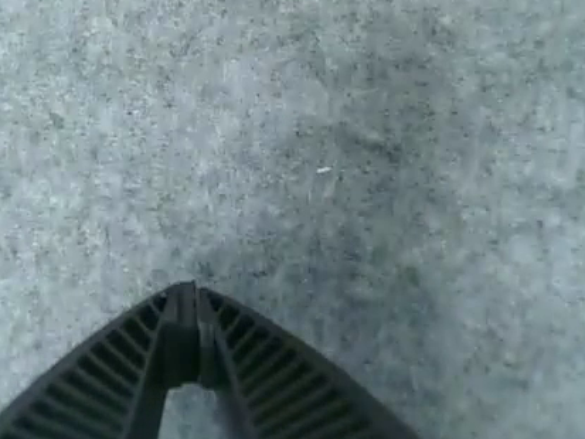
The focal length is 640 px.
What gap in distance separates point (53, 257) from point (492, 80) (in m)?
0.126

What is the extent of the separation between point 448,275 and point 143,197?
7.9cm

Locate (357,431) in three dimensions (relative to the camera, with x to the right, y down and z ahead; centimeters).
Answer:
(0.9, 2.9, 9.1)

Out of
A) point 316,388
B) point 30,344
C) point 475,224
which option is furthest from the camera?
point 475,224

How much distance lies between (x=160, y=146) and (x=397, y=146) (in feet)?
0.206

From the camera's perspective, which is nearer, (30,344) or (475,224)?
(30,344)

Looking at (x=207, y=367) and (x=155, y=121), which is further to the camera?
(x=155, y=121)

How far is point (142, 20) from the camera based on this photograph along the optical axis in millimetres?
173

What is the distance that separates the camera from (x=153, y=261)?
15.8cm

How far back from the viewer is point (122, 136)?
0.164 meters

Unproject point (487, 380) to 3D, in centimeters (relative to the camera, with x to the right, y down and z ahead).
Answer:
(4.6, 3.8, 16.0)

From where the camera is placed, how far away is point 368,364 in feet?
0.517

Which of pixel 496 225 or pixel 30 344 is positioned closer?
pixel 30 344

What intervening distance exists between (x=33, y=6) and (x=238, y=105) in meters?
0.064

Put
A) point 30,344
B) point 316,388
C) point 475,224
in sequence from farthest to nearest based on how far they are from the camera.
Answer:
point 475,224 > point 30,344 > point 316,388

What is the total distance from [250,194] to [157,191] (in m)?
0.024

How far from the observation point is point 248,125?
169 mm

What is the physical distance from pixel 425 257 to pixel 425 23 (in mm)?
67

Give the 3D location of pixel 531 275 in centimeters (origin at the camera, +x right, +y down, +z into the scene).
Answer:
(6.0, 1.4, 16.8)

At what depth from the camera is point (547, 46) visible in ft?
0.605

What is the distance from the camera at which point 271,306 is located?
0.519 ft

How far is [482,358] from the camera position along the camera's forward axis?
0.161 meters

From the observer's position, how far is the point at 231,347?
0.114 meters
